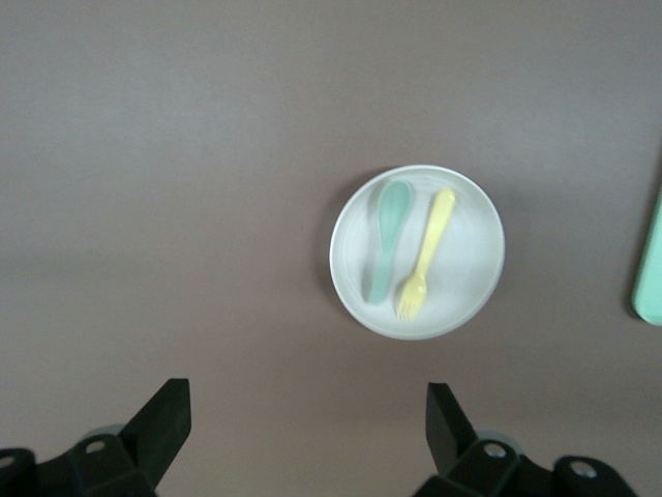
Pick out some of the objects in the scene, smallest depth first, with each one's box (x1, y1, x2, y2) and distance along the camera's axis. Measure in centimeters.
1. mint green spoon: [367, 180, 413, 304]; 44.8 cm
2. yellow fork: [396, 188, 456, 321]; 47.8 cm
3. white plate: [330, 165, 505, 340]; 48.3 cm

